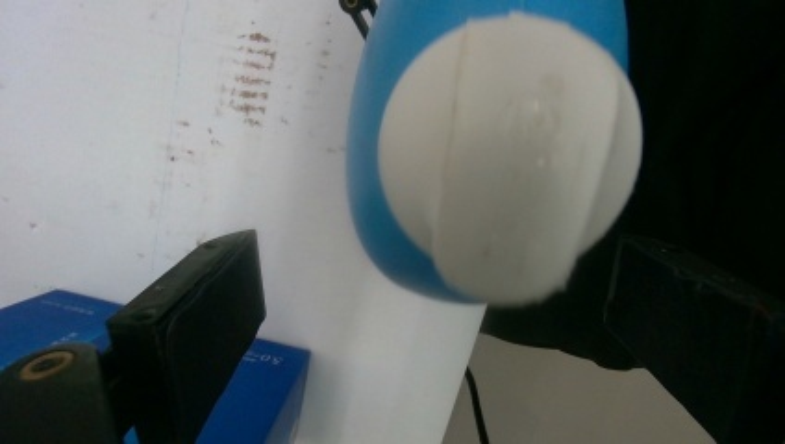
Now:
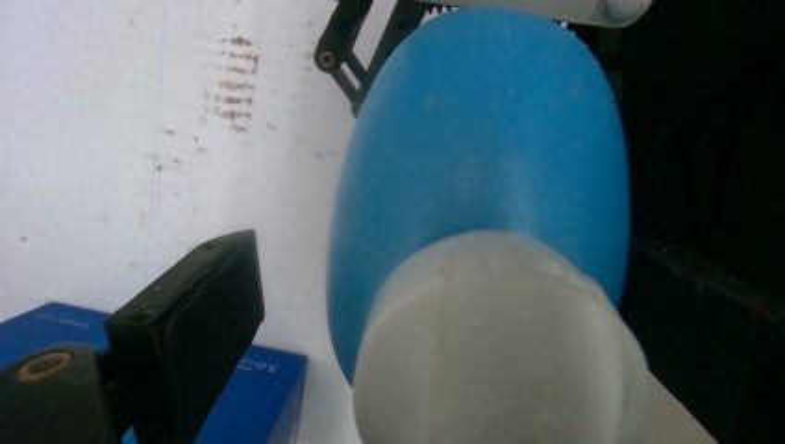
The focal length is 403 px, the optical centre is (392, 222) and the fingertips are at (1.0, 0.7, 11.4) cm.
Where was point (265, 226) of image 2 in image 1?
[274, 220]
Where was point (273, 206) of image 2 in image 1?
[282, 200]
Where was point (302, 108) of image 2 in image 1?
[316, 104]
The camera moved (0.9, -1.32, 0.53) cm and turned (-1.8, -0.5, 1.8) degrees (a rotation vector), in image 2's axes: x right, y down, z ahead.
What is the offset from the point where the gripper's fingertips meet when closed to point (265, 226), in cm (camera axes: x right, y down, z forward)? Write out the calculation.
In image 1: (274, 220)
Lens distortion: small
Without the rotation = (274, 220) rotated by (1.8, 0.5, -1.8) degrees = (278, 211)
Parallax in y = 211 - 226 = -15 px
Pixels from centre = 211 - 222 = -11 px
Depth = (focal length * move down - pixels from centre * move ahead) / parallax = (403 * (-1.32) - (-11) * 0.53) / (-15) = (-531.96 - (-5.83)) / (-15) = -526.13 / (-15) = 35.1 cm
Right of the camera = (x - centre x) * depth / focal length = (265 - 392) * 35.1 / 403 = -11.1 cm
Down from the camera = (y - centre y) * depth / focal length = (226 - 222) * 35.1 / 403 = 0.3 cm
Offset = (right, down, depth) - fingertips = (-11.1, 0.3, 35.1) - (1.0, 0.7, 11.4) = (-12.1, -0.4, 23.7) cm
Between the fingers? no
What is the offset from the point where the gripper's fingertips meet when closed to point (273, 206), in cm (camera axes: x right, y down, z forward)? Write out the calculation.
In image 1: (282, 200)
Lens distortion: small
Without the rotation = (282, 200) rotated by (1.8, 0.5, -1.8) degrees = (285, 191)
Parallax in y = 191 - 206 = -15 px
Pixels from centre = 191 - 222 = -31 px
Depth = (focal length * move down - pixels from centre * move ahead) / parallax = (403 * (-1.32) - (-31) * 0.53) / (-15) = (-531.96 - (-16.43)) / (-15) = -515.53 / (-15) = 34.4 cm
Right of the camera = (x - centre x) * depth / focal length = (273 - 392) * 34.4 / 403 = -10.2 cm
Down from the camera = (y - centre y) * depth / focal length = (206 - 222) * 34.4 / 403 = -1.4 cm
Offset = (right, down, depth) - fingertips = (-10.2, -1.4, 34.4) - (1.0, 0.7, 11.4) = (-11.2, -2.1, 23.0) cm
Between the fingers? no
